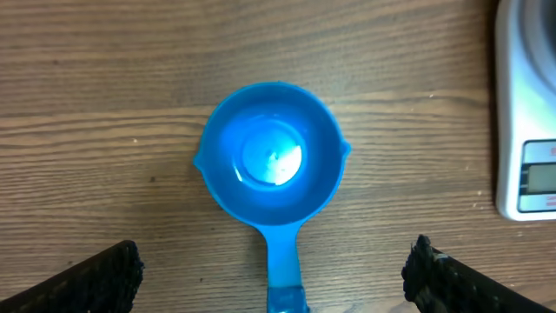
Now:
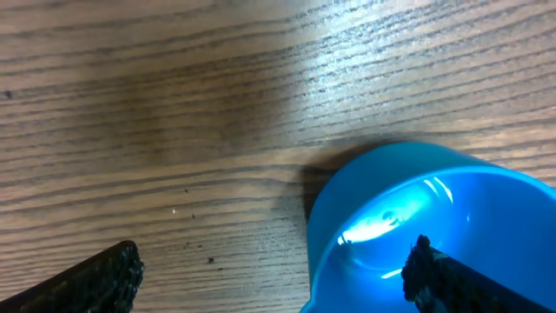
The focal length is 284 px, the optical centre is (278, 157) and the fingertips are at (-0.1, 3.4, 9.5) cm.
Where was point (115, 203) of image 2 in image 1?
[98, 132]
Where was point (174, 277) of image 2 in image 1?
[125, 191]
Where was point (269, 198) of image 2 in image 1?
[196, 136]
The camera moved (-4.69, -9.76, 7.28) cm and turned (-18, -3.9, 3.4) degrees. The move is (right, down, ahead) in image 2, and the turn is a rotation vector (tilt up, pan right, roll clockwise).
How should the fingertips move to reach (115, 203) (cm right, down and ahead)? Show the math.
In image 1: (98, 132)
Lens distortion: small
Without the rotation = (98, 132) rotated by (18, 3.9, -3.4) degrees = (108, 50)
Disparity in y = 50 − 203 = -153 px
Pixels from centre = 50 − 157 = -107 px
Depth = (focal length × move down − pixels from centre × move ahead) ÷ disparity = (284 × (-9.76) − (-107) × 7.28) ÷ (-153) = (-2771.84 − (-778.96)) ÷ (-153) = -1992.88 ÷ (-153) = 13.0 cm
Right of the camera ≈ -7.6 cm
Down from the camera ≈ 2.2 cm
From the fingertips = (right, down, depth) − fingertips = (-7.6, 2.2, 13.0) − (-0.1, 3.4, 9.5) = (-7.5, -1.2, 3.5) cm
Would the fingertips close on that exact spot? no
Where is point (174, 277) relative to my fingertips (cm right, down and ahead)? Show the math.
In image 1: (125, 191)
Lens distortion: small
Without the rotation = (125, 191) rotated by (18, 3.9, -3.4) degrees = (148, 110)
Disparity in y = 110 − 277 = -167 px
Pixels from centre = 110 − 157 = -47 px
Depth = (focal length × move down − pixels from centre × move ahead) ÷ disparity = (284 × (-9.76) − (-47) × 7.28) ÷ (-167) = (-2771.84 − (-342.16)) ÷ (-167) = -2429.68 ÷ (-167) = 14.5 cm
Right of the camera = (x − centre x) × depth ÷ focal length = (174 − 278) × 14.5 ÷ 284 = -5.3 cm
Down from the camera = (y − centre y) × depth ÷ focal length = (277 − 157) × 14.5 ÷ 284 = 6.1 cm
From the fingertips = (right, down, depth) − fingertips = (-5.3, 6.1, 14.5) − (-0.1, 3.4, 9.5) = (-5.2, 2.7, 5.0) cm
Would the fingertips close on that exact spot? no
